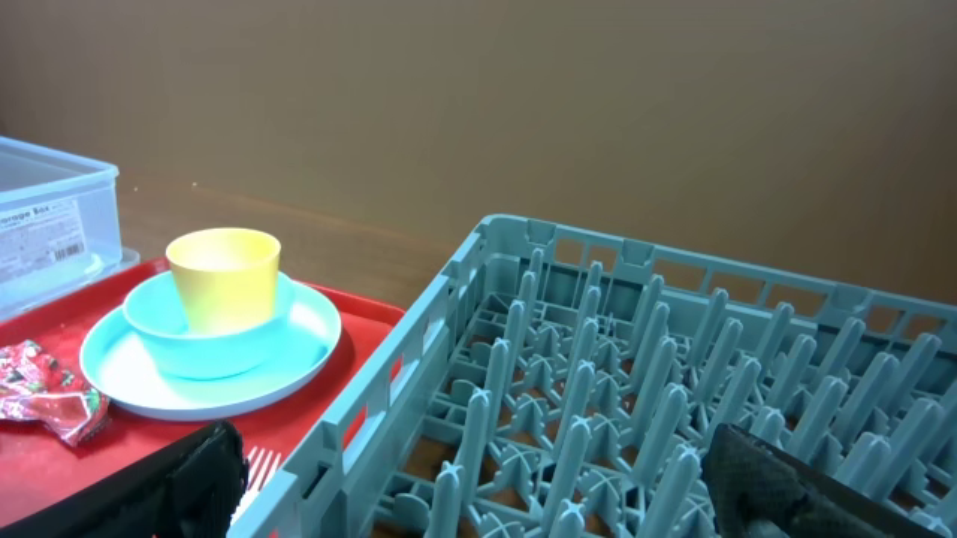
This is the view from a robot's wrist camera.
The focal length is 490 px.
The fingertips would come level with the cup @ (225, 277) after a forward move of 228 millimetres.
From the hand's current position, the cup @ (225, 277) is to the left.
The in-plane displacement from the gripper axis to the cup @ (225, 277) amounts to 174 millimetres left and 74 millimetres down.
